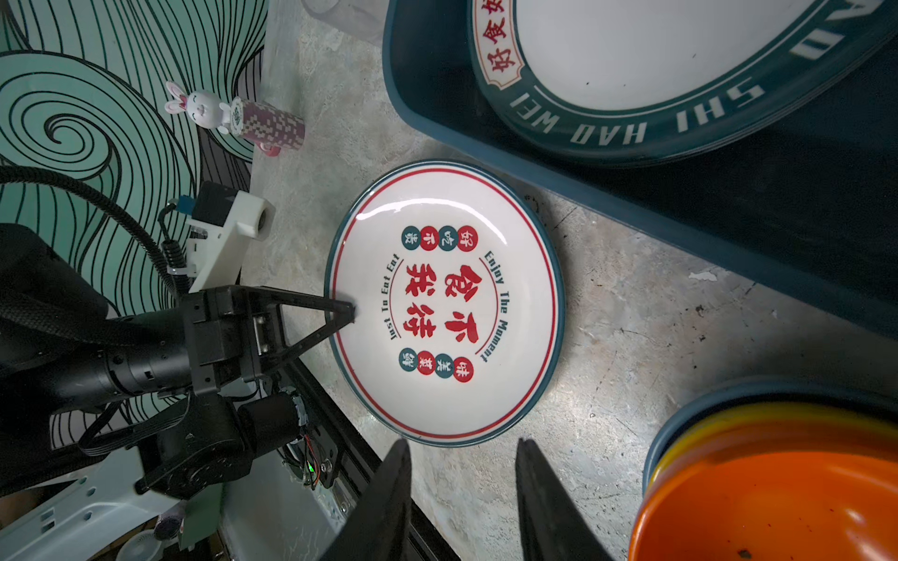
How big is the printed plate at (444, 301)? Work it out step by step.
True span ≈ 20.1 cm
Edge pixels: (432, 161), (458, 446)
Apparent span = √((458 - 432)² + (446 - 161)²) = 286 px
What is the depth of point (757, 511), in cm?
12.9
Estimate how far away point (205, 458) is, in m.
0.312
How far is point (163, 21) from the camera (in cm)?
41.1
